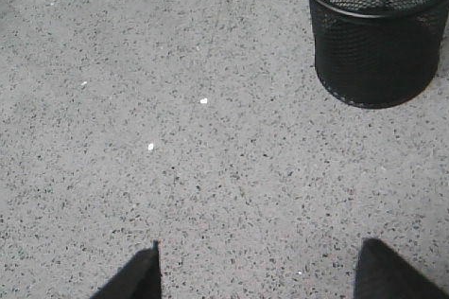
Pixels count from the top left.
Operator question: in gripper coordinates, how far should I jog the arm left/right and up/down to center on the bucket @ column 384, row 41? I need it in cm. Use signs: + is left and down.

(-6.6, -4.1)

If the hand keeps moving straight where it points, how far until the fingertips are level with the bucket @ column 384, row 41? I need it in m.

0.147

